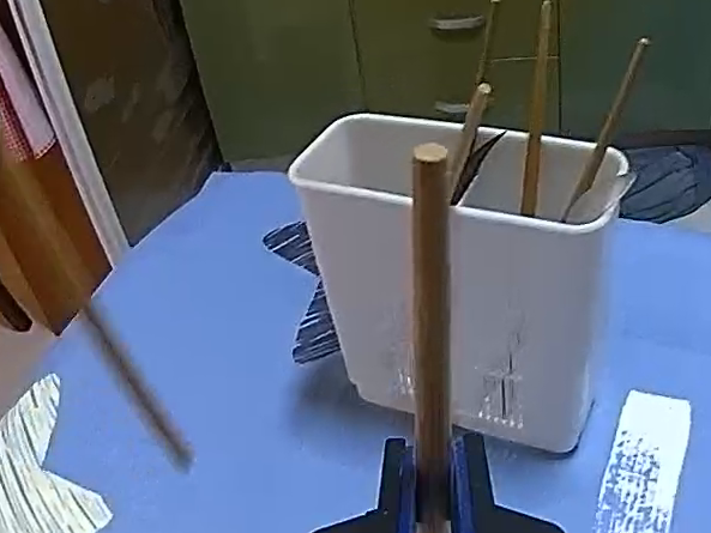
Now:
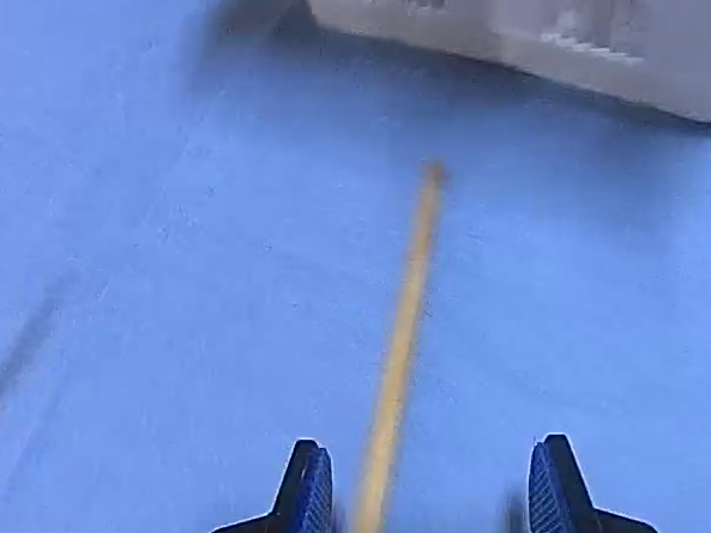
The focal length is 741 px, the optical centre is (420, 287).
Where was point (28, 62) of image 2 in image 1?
[179, 395]
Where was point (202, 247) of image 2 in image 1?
[303, 513]
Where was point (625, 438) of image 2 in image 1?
out of view
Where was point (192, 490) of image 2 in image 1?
out of view
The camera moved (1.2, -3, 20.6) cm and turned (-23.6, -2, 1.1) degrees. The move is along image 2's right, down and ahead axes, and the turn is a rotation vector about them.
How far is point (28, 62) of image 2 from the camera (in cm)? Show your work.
Same point in image 1: (179, 395)
Lens distortion: too large to triangulate
Depth by eye: about 25.3 cm
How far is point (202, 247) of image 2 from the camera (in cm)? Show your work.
Same point in image 1: (303, 513)
Lens distortion: too large to triangulate
Depth by eye: about 20.3 cm
